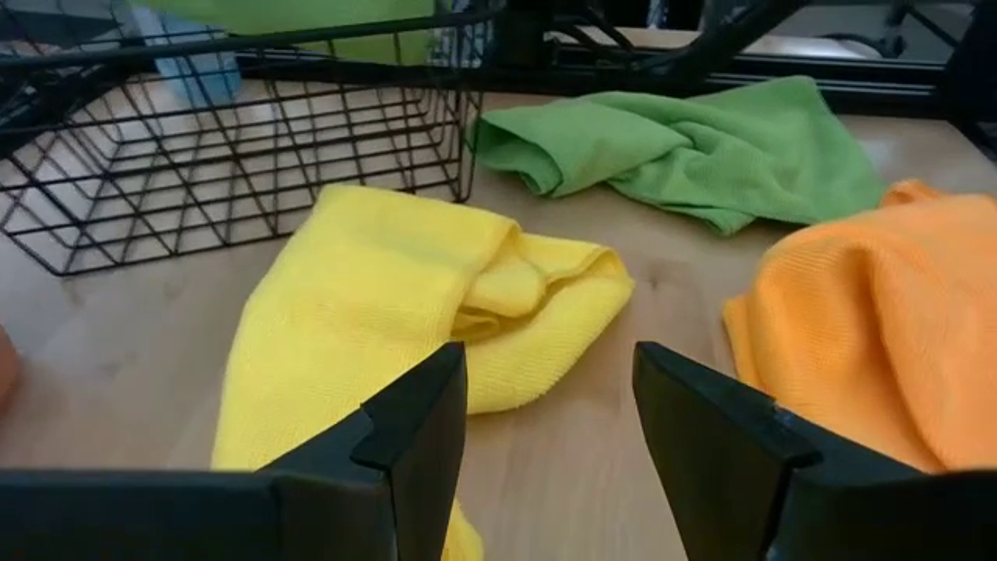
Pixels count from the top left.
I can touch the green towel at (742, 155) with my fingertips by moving 140 mm to the right, 25 mm up and 229 mm forward.
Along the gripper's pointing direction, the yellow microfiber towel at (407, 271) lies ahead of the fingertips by 114 mm.
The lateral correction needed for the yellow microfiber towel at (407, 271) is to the left.
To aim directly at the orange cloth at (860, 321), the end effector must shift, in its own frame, down.
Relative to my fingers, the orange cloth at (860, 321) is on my right.
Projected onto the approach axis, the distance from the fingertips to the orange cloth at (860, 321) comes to 102 mm.
